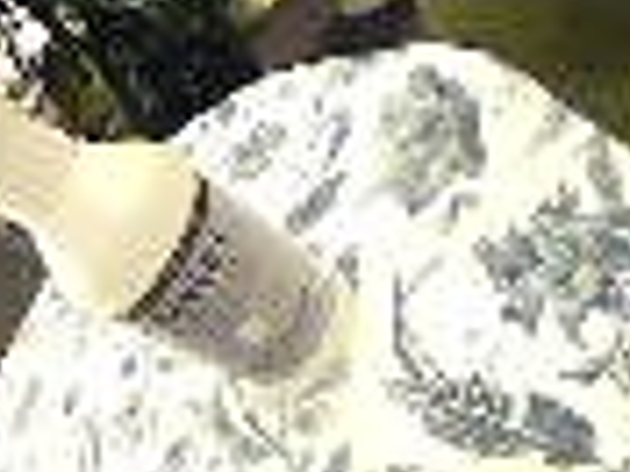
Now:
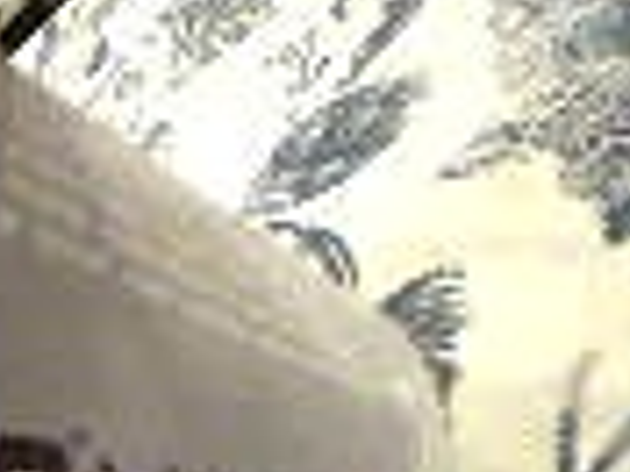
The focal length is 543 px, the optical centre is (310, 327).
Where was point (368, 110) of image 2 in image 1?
[326, 189]
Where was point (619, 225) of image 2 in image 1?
[414, 209]
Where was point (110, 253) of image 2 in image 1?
[237, 210]
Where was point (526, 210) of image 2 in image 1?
[382, 214]
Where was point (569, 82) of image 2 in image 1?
[402, 159]
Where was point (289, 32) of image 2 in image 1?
[291, 159]
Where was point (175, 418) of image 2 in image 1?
[251, 241]
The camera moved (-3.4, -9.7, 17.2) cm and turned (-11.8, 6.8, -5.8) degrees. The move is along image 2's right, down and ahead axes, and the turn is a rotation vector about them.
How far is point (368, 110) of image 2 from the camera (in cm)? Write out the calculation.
Same point in image 1: (326, 189)
Lens distortion: too large to triangulate
Depth ~ 15.7 cm
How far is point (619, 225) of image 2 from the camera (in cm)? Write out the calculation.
Same point in image 1: (414, 209)
Lens distortion: too large to triangulate
Depth ~ 10.8 cm
